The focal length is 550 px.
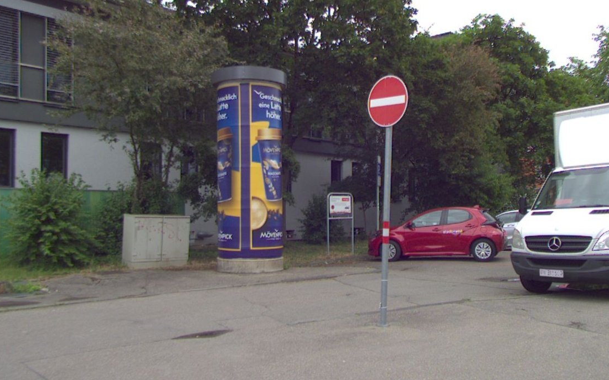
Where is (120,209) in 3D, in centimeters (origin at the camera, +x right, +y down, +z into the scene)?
(-467, 48, 1393)

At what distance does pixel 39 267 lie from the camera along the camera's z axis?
1136 cm

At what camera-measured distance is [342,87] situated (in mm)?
15488

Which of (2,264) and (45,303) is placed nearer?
(45,303)

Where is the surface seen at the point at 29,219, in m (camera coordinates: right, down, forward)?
(-5.80, 0.60, 11.61)

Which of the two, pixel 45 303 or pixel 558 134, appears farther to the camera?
pixel 558 134

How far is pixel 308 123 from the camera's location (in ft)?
59.8

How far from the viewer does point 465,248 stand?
14.8m

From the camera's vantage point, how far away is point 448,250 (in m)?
15.0

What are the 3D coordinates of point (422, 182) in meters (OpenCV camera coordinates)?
(4.93, -0.30, 22.86)

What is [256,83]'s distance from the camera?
451 inches

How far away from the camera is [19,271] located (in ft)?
35.6

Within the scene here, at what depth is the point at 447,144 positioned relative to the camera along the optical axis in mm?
19099

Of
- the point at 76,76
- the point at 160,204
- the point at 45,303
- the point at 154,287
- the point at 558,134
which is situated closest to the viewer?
the point at 45,303

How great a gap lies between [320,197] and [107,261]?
9.54 metres

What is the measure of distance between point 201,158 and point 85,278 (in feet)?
18.1

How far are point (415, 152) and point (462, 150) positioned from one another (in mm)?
3142

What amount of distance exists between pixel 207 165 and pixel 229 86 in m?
4.36

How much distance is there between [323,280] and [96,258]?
562cm

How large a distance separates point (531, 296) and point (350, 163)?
17875mm

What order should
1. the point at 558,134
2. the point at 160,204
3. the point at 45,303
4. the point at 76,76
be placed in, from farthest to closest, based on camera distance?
the point at 160,204
the point at 76,76
the point at 558,134
the point at 45,303

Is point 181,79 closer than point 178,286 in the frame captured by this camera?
No

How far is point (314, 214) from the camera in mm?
20353
